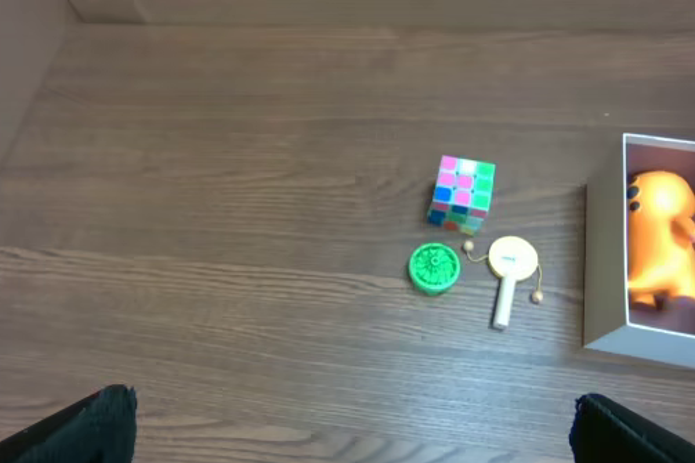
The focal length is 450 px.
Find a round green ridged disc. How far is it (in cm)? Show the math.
Position in the image: (433, 268)
Edge pixels: (409, 268), (459, 268)
Apparent span = 459 − 409 = 50 px
Actual span ≈ 5.1 cm
Depth = focal length × actual span ÷ apparent span = 450 × 5.1 ÷ 50 = 45.9 cm
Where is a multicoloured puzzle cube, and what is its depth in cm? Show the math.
Position in the image: (463, 185)
Edge pixels: (454, 228), (470, 161)
Apparent span = √((470 − 454)² + (228 − 161)²) = 69 px
Actual span ≈ 7.2 cm
Depth = focal length × actual span ÷ apparent span = 450 × 7.2 ÷ 69 = 47.0 cm
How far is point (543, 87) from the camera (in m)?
0.57
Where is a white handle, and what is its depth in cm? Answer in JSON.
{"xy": [507, 285], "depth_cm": 45.9}
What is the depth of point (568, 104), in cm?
55.8
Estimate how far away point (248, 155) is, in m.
0.56
